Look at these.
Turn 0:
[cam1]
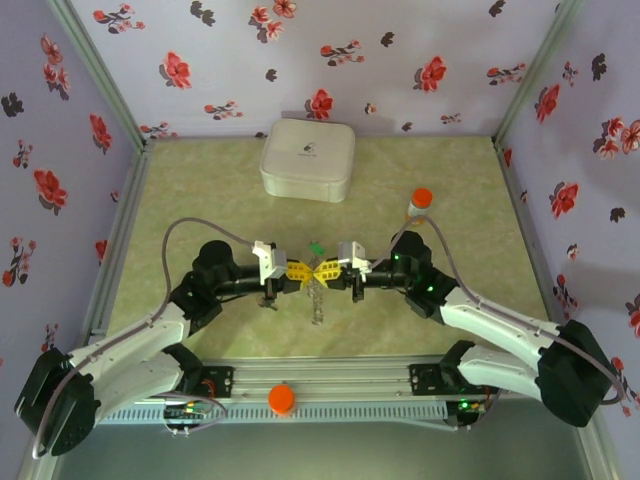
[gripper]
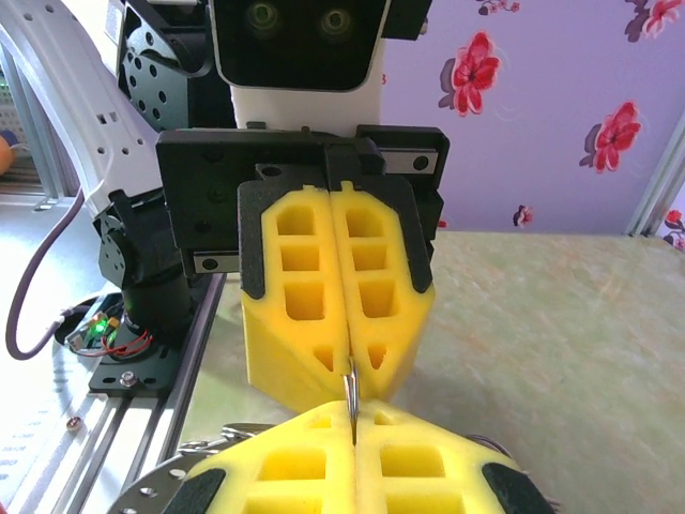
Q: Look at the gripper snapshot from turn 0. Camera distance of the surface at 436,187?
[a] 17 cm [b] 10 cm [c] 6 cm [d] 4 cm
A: [a]
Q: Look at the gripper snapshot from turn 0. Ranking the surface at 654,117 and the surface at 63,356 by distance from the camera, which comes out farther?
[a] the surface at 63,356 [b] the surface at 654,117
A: [b]
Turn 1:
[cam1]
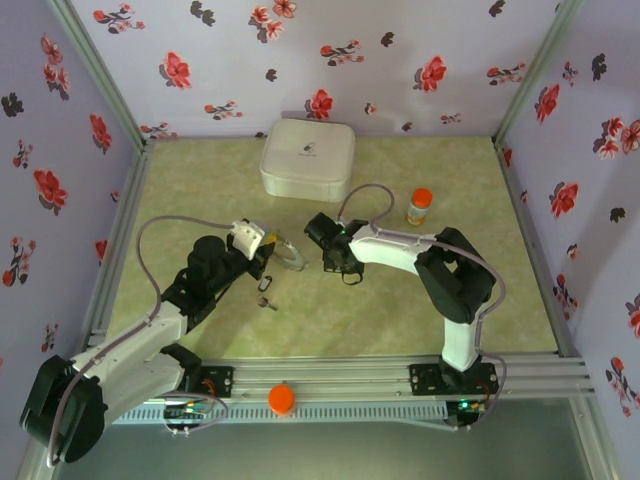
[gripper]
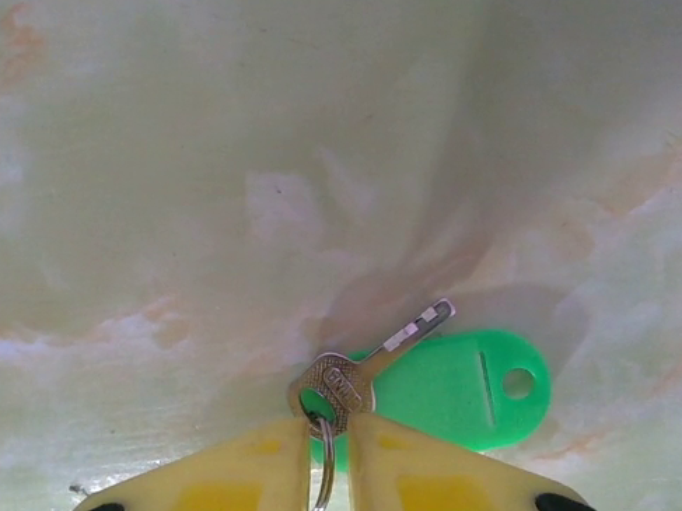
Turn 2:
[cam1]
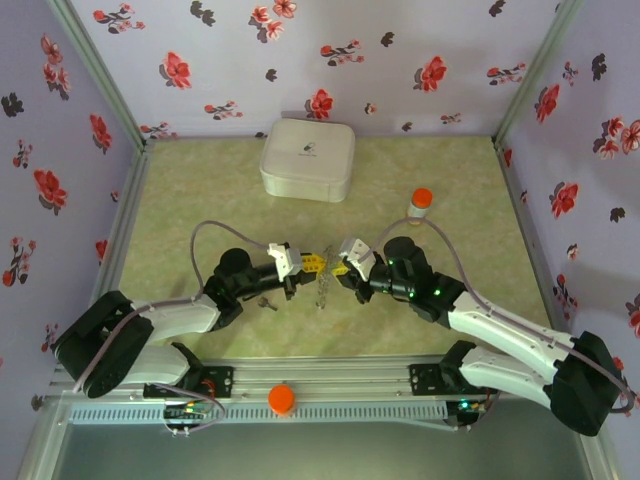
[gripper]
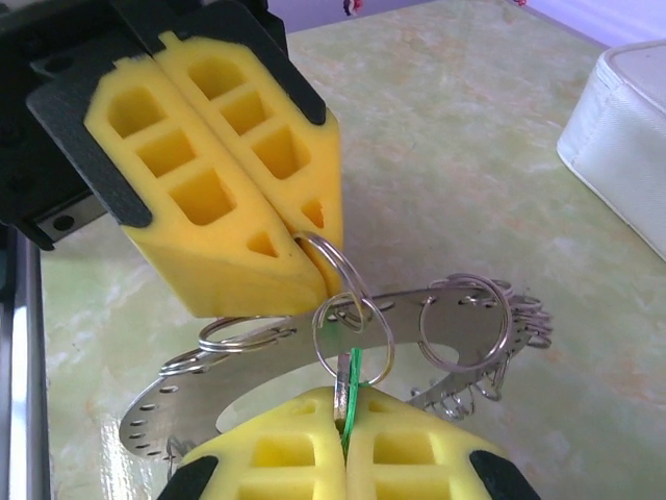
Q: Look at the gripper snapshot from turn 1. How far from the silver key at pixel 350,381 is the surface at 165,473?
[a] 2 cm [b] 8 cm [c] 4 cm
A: [c]
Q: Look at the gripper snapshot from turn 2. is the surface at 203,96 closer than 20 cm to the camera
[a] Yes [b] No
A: [a]
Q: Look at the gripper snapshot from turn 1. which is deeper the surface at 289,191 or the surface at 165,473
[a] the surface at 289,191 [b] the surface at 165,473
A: [a]
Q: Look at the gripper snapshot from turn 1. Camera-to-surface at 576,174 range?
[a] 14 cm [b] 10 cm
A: [b]
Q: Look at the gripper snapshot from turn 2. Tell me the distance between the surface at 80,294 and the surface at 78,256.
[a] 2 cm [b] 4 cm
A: [b]
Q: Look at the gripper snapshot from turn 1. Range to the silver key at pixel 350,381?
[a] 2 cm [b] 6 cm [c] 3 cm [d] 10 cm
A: [d]
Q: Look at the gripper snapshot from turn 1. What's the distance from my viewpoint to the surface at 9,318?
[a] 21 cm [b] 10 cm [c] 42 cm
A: [b]
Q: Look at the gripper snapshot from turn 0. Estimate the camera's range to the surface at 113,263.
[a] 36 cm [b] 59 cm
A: [a]
